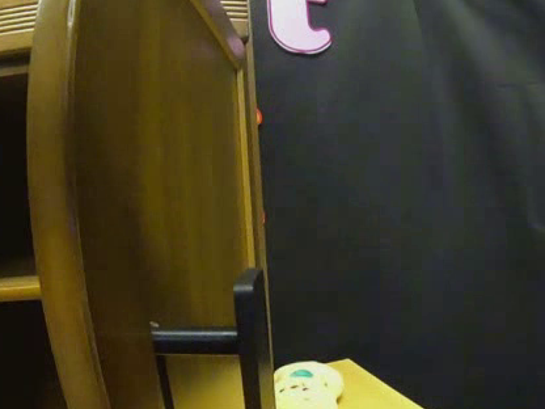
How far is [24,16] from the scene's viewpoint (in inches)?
12.15

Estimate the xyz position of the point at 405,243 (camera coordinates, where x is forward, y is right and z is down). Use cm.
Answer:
(110.2, 36.4, 11.4)

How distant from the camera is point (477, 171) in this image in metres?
1.022

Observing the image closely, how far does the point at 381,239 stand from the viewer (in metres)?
1.089

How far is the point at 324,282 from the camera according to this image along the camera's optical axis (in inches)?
41.53

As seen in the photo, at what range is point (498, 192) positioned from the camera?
0.961m

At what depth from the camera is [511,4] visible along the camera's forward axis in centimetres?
86.5

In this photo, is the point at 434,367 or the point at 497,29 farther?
the point at 434,367

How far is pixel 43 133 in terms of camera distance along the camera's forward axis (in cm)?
10.7

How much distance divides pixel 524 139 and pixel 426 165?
30.5 centimetres

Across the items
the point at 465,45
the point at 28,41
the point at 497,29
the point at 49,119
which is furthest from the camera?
the point at 465,45

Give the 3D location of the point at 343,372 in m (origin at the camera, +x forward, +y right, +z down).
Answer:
(0.970, 0.185, 0.478)

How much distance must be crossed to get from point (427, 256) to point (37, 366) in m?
1.020

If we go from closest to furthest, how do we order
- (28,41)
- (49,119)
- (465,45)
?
(49,119) → (28,41) → (465,45)

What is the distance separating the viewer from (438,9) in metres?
1.104

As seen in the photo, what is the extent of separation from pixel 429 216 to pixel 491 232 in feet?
0.636

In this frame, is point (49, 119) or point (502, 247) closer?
point (49, 119)

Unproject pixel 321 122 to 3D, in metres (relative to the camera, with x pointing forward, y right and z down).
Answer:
(1.057, 0.126, -0.240)

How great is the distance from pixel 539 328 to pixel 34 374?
3.677 ft

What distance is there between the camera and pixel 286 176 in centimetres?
103.2

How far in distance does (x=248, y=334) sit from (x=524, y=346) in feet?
3.359

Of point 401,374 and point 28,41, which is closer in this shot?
point 28,41

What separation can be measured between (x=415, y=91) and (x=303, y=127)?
1.235 feet
